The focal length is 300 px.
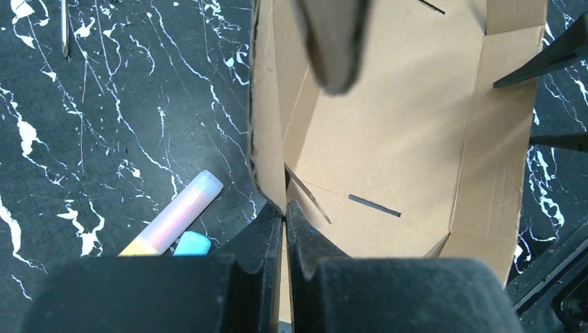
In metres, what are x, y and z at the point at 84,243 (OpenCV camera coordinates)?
(-0.159, 0.057, 0.231)

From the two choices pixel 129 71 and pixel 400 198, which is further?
pixel 400 198

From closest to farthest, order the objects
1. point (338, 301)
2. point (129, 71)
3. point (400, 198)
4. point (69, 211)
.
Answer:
point (338, 301), point (69, 211), point (129, 71), point (400, 198)

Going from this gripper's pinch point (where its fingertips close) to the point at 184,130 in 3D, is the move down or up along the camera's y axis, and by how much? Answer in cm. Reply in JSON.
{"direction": "up", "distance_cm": 5.2}

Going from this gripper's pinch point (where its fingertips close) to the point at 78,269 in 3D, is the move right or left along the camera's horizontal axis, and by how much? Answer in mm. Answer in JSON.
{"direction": "left", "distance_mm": 21}

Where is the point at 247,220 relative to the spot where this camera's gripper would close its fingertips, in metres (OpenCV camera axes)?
(-0.034, 0.028, 0.116)

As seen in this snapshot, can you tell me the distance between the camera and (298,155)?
0.301 m

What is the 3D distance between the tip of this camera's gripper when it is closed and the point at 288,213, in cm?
3.1

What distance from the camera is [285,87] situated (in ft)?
0.938

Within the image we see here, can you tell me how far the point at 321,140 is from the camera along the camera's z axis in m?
0.310

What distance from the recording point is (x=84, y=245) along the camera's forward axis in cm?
23.0

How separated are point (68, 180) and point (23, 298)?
0.090 meters

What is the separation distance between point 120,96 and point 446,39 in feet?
1.187

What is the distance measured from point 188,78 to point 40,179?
142 mm

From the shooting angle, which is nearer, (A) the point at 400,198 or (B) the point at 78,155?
(B) the point at 78,155

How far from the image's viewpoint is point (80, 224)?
232 mm

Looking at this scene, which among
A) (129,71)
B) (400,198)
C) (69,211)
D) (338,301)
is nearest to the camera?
(338,301)

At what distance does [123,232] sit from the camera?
0.239 m

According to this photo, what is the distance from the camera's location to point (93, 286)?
3.1 centimetres

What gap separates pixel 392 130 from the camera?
1.061 ft

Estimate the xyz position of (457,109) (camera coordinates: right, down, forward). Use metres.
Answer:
(0.195, -0.069, 0.343)

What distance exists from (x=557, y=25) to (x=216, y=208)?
520mm

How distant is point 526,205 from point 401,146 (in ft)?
0.576

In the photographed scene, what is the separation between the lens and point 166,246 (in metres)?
0.233

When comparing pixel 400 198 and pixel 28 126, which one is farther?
pixel 400 198

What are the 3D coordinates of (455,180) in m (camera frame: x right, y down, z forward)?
(0.183, 0.012, 0.325)

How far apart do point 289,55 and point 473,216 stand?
9.61 inches
